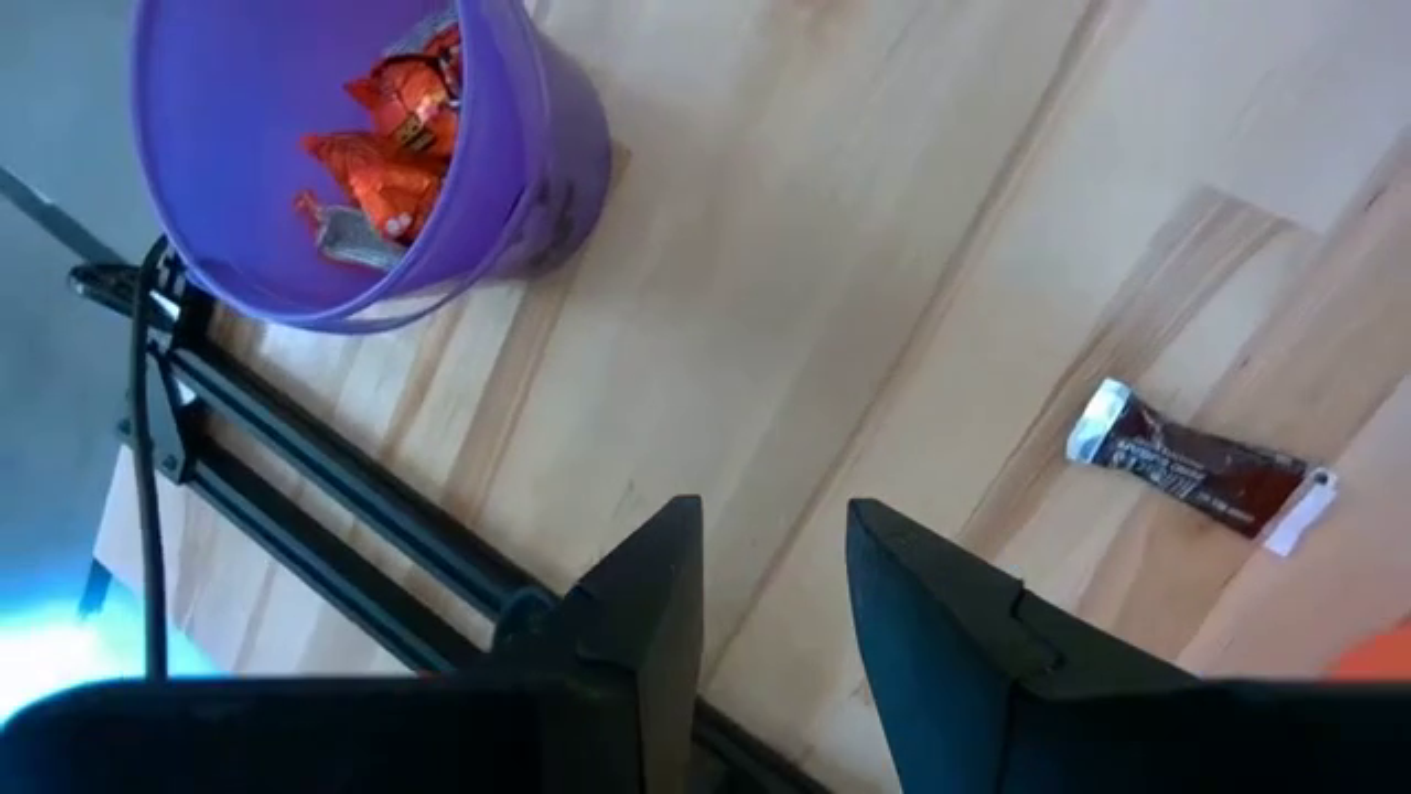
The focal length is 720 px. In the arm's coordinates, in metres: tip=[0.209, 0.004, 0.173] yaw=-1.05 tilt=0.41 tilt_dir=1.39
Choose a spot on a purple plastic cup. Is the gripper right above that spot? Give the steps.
Purple plastic cup: pixel (248, 65)
Where the gripper would land: (887, 413)
Gap right in the image ~ -0.232 m
Gap up in the image ~ 0.133 m
Image right, in the arm's axes = (cos(yaw), sin(yaw)) = (cos(-1.05), sin(-1.05)) = (0.498, -0.867)
Image up, in the arm's axes = (-sin(yaw), cos(yaw)) = (0.867, 0.498)
Move = gap right * image right + gap up * image up = -0.232 * (0.498, -0.867) + 0.133 * (0.867, 0.498) = (0.000, 0.267) m
Target = tip + move = (0.209, 0.004) + (0.000, 0.267) = (0.209, 0.271) m
Distance to move = sqrt(0.000**2 + 0.267**2) = 0.267 m
Lined up (within 0.02 m)? 0.267 >= 0.02, so no
